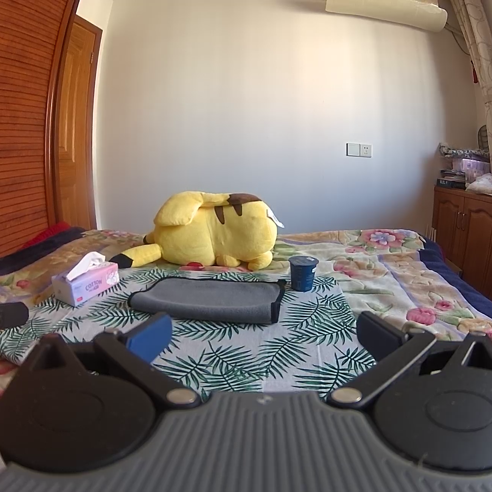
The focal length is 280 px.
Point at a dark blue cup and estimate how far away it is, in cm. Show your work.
Position in the image: (302, 267)
Edges: (303, 256), (303, 291)
Apparent span = 291 - 256 = 35 px
Real span ≈ 8.0 cm
Depth = focal length * real span / apparent span = 280 * 8.0 / 35 = 64.0 cm
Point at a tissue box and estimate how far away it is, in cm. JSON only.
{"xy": [75, 291], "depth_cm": 48.5}
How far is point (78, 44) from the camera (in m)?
1.268
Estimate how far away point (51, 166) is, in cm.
84.5
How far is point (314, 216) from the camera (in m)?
1.812
